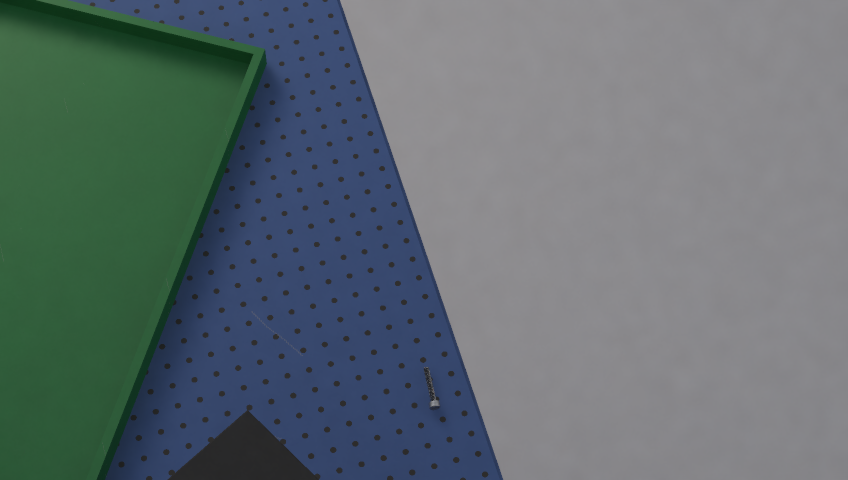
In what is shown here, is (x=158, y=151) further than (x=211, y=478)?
Yes

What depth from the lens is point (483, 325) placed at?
1.913 metres

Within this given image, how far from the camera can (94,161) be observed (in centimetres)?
110.2

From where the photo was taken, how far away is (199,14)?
3.774ft

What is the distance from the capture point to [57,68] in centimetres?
113.0

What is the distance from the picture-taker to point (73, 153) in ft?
3.624

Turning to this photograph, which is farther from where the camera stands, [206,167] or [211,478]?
[206,167]

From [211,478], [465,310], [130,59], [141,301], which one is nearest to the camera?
[211,478]

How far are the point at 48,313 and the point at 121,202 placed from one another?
0.073m

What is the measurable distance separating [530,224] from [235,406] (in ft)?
3.118

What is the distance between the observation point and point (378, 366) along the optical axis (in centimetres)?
104.9

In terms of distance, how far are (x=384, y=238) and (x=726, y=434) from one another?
85.0 centimetres

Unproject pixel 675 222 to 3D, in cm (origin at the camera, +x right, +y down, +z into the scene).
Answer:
(24.0, -1.7, 196.4)

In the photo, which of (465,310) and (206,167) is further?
(465,310)

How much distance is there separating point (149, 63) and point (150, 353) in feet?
0.582

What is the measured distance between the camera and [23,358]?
3.437 feet

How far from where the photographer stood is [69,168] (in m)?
1.100

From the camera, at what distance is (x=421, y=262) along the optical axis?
3.533 ft

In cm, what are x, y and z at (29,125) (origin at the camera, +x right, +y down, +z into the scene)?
(-21.3, -6.2, 111.3)

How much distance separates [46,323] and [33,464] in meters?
0.077

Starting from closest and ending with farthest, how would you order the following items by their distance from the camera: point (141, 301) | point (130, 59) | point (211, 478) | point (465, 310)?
1. point (211, 478)
2. point (141, 301)
3. point (130, 59)
4. point (465, 310)

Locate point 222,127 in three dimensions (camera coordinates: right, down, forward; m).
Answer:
(-0.109, -0.061, 1.112)

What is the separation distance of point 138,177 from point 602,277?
0.900 meters
